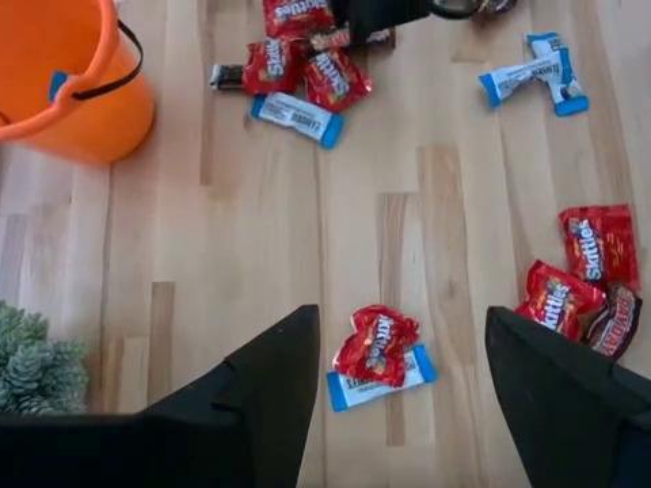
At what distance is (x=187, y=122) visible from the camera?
47.0 centimetres

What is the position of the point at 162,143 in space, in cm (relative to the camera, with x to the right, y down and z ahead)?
(-16.7, -10.4, 46.8)

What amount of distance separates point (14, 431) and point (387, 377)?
0.366 meters

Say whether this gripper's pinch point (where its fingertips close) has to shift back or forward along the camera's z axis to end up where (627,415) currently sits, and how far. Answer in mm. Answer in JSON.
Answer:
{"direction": "back", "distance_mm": 53}

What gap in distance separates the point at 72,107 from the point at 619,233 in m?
0.474

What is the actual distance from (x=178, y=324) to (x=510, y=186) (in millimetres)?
349

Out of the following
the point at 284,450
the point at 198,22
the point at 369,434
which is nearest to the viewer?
the point at 284,450

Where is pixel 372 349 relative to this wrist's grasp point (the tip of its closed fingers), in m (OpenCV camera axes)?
(0.021, 0.071, 0.270)

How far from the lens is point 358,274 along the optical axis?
420 mm

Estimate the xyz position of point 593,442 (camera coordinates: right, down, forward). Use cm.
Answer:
(4.0, 3.0, 6.1)

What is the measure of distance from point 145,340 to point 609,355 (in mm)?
420

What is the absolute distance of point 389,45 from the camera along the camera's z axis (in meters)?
0.463

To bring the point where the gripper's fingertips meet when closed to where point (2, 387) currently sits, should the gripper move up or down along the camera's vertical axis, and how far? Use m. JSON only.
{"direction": "down", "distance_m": 0.077}

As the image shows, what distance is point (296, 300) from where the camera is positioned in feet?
1.383

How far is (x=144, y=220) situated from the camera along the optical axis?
0.454 m

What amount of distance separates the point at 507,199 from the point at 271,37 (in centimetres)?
30.1

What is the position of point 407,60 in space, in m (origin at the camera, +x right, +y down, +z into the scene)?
(0.087, -0.194, 0.458)

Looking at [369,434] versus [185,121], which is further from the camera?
[185,121]

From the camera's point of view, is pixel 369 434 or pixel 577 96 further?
pixel 577 96

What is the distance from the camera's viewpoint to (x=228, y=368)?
2.89 inches

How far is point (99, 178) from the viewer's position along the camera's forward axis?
46.8 centimetres

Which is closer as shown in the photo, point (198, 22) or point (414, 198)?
point (414, 198)

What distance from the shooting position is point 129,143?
444mm

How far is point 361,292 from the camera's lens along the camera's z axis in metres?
0.416

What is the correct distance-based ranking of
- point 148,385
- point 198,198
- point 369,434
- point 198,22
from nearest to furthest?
1. point 369,434
2. point 148,385
3. point 198,198
4. point 198,22

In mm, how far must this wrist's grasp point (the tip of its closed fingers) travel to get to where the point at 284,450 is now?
45

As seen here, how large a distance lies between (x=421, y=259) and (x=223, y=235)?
0.195m
